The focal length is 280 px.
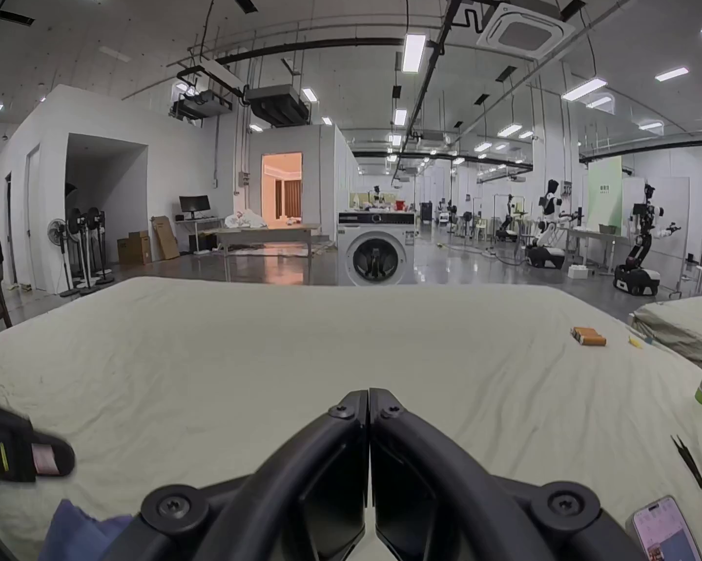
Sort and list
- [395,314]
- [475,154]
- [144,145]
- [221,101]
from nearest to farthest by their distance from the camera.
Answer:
[395,314]
[144,145]
[221,101]
[475,154]

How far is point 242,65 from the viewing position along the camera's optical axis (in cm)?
502.1

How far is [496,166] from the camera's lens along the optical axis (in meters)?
6.787

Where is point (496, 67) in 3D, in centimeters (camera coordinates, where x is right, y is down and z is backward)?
(384.3, -583.9, -533.9)

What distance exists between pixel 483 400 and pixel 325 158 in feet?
22.760

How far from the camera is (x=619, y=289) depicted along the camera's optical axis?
2.603m

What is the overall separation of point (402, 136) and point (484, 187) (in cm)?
283.3

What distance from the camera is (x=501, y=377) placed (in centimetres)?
43.3

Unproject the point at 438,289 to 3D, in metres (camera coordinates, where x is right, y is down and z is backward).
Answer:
(0.318, 0.034, -0.976)

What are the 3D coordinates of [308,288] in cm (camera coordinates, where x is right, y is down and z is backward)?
(-15.9, 3.0, -102.3)

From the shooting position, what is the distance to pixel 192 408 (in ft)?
1.208

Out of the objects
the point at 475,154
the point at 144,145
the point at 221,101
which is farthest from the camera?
the point at 475,154

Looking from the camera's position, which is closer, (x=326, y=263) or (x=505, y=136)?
(x=326, y=263)

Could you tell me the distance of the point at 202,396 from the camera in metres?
0.402

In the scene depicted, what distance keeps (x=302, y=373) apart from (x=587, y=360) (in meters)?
0.593

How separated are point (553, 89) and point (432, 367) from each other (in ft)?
26.581

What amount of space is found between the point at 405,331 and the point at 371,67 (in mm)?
8332

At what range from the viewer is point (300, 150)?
6.463 meters

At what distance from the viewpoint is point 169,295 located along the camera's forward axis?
2.976 feet

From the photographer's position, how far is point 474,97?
671.7cm

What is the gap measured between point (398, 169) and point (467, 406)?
7.698 metres

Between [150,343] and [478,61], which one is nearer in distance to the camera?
[150,343]
